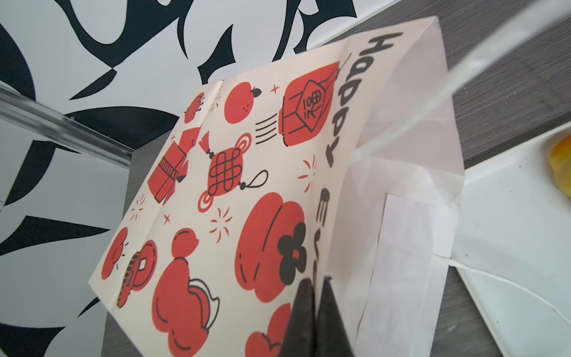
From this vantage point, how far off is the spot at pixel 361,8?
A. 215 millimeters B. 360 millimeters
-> B
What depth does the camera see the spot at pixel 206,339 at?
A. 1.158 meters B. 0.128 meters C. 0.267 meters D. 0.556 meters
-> B
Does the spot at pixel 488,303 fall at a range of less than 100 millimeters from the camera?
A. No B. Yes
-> A
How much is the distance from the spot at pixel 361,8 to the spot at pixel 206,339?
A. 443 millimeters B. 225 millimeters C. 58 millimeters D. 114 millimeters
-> A
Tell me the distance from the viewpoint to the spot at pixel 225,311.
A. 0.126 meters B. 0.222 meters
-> A
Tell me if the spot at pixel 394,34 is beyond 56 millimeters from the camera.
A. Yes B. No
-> A
